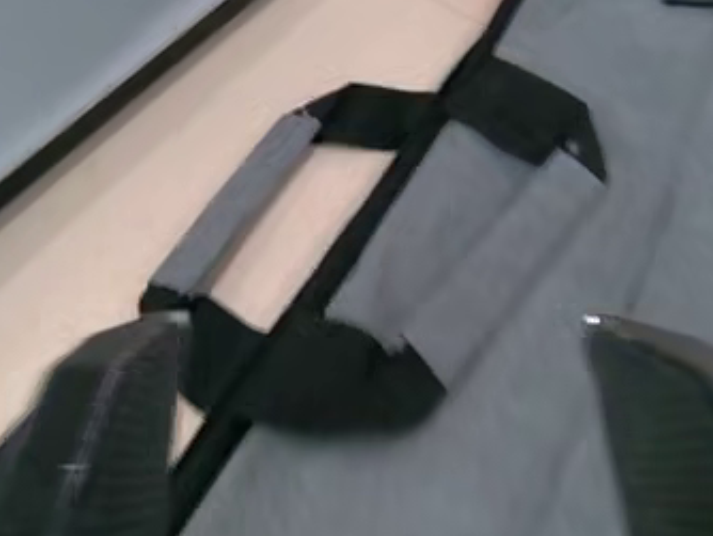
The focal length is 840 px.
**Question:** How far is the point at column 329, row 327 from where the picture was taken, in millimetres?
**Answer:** The depth is 232 mm.

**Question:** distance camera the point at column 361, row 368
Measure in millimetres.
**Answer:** I'd estimate 223 mm.

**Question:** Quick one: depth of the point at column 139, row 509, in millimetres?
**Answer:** Estimated at 82 mm.

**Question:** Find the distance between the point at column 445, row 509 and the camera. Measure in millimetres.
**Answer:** Maybe 208 mm.

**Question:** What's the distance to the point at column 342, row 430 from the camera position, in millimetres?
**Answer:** Around 219 mm.

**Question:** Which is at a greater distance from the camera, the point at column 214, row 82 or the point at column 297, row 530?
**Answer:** The point at column 214, row 82 is deeper.

